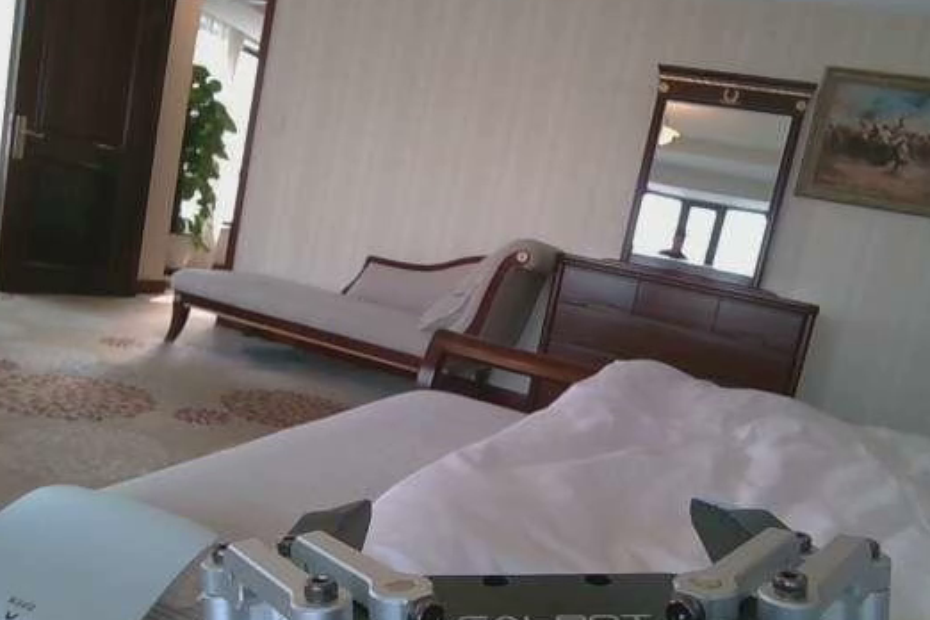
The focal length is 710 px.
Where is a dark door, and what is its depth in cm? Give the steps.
Location: (73, 113)
Opposite edges: (15, 108), (155, 125)
Apparent span = √((155 − 15)² + (125 − 108)²) = 141 px
True span ≈ 77.9 cm
Distance = focal length × true span / apparent span = 710 × 77.9 / 141 = 392.3 cm
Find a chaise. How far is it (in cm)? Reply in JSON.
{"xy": [348, 300], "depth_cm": 353.5}
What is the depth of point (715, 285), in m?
3.03
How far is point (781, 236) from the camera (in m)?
3.37
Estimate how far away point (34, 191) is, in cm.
382.4
